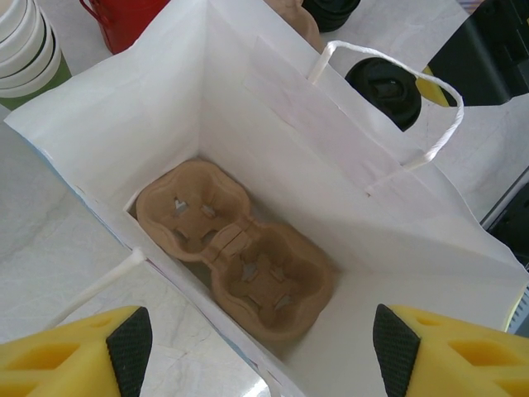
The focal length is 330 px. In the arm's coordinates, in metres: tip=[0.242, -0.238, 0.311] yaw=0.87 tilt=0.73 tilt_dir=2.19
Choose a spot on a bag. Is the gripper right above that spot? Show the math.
Bag: at (273, 107)
Spot straight below the gripper: (206, 293)
Offset right in the picture ≈ 0.026 m
Offset up in the picture ≈ 0.116 m
Picture right, in the arm's axes = (cos(yaw), sin(yaw)) = (cos(0.87), sin(0.87)) = (0.645, 0.764)
Picture up, in the arm's axes = (-sin(yaw), cos(yaw)) = (-0.764, 0.645)
Move = offset right × picture right + offset up × picture up = 0.026 × (0.645, 0.764) + 0.116 × (-0.764, 0.645) = (-0.072, 0.095) m
Goal = tip + move = (0.242, -0.238) + (-0.072, 0.095) = (0.170, -0.143) m
Length of the move = √((-0.072)² + 0.095²) = 0.119 m
Lined up (within 0.02 m)? 0.119 ≥ 0.02, so no
